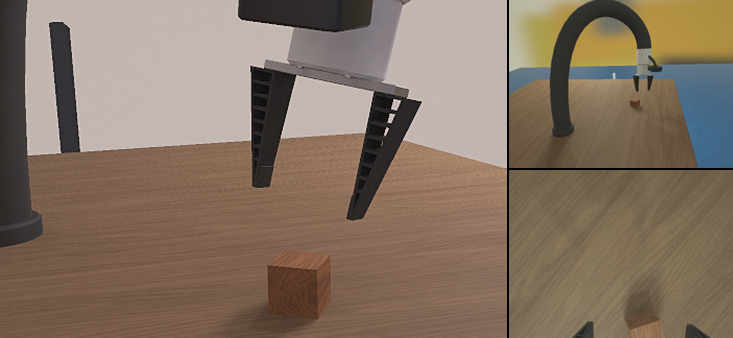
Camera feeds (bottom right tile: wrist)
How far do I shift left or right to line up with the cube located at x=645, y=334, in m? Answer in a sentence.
Laterally, the cube located at x=645, y=334 lies away from the gripper tips by 0.013 m right.
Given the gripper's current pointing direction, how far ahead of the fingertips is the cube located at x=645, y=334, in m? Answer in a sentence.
The along-axis distance from the fingertips to the cube located at x=645, y=334 works out to 0.052 m.
